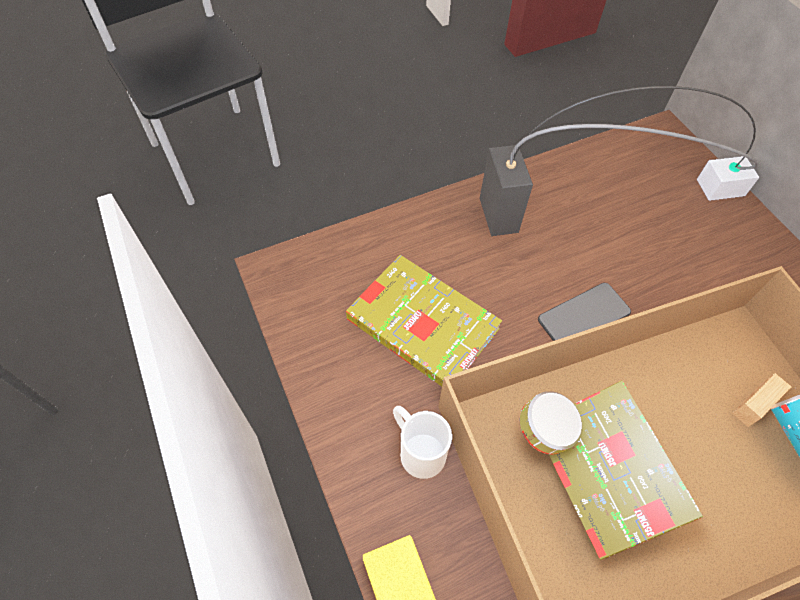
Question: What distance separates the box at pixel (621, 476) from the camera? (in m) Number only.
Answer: 0.826

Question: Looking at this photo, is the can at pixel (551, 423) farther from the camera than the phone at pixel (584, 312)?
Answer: no

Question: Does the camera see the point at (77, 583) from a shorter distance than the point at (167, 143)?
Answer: yes

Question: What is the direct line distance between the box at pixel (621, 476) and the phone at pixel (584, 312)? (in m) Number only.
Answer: 0.323

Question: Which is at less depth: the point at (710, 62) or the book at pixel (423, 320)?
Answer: book at pixel (423, 320)

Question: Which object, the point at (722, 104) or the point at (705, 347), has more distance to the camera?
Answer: point at (722, 104)

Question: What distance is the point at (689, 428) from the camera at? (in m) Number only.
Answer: 0.954

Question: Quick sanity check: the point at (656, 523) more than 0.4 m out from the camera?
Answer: yes

